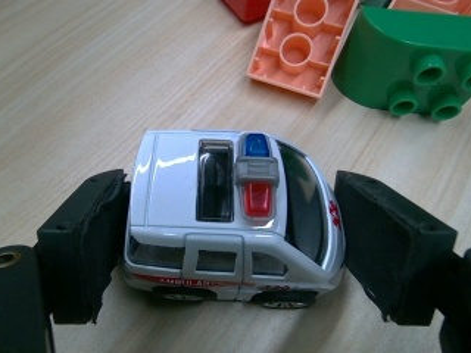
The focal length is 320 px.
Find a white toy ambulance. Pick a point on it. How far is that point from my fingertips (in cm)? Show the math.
Where the fingertips would meet: pixel (230, 197), depth ≈ 11.4 cm
White toy ambulance: pixel (234, 237), depth ≈ 7.0 cm
Ahead = object depth - fingertip depth = 7.0 - 11.4 = -4.4 cm
Right of the fingertips ≈ -0.3 cm
Down from the fingertips ≈ 0.6 cm
Distance = √(ahead² + right² + down²) = √((-4.4)² + (-0.3)² + 0.6²) = 4.5 cm
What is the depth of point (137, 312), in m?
0.097
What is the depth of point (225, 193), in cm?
7.7
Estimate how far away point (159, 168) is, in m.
0.080
